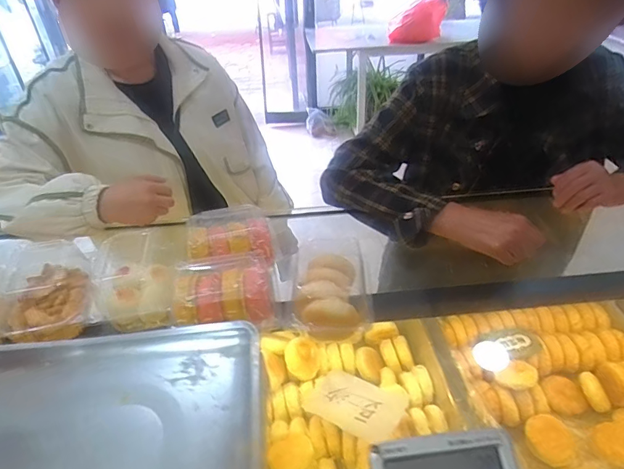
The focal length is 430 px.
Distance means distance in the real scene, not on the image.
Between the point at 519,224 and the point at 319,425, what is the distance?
42.9 cm

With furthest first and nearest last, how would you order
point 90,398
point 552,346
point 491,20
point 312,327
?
1. point 552,346
2. point 491,20
3. point 312,327
4. point 90,398

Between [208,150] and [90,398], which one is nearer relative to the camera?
[90,398]

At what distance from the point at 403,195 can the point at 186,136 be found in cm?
49.9

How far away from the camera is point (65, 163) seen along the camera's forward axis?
817 mm

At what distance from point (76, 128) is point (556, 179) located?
86.4 centimetres

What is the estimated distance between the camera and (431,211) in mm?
664

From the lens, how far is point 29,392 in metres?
0.38

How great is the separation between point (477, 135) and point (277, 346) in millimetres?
515

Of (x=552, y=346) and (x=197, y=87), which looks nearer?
(x=552, y=346)

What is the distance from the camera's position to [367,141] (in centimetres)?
74.9

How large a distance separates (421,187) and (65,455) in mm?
679

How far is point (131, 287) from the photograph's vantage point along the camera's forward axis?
0.58 meters

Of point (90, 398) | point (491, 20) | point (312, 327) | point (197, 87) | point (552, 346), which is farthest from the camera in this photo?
point (197, 87)

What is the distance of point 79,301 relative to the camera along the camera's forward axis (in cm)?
55.9

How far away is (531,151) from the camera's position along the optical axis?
0.81 meters

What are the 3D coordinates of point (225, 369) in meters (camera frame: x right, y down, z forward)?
(-0.076, 0.119, 0.380)

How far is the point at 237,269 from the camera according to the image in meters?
0.55

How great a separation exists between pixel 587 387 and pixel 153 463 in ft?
2.35

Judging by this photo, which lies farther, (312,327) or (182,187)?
(182,187)

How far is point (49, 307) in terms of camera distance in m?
0.55

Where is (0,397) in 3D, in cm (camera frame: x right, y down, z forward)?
(-26.9, 14.1, 37.0)

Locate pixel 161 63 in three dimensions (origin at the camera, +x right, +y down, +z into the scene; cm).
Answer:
(-31.4, -35.8, 89.9)
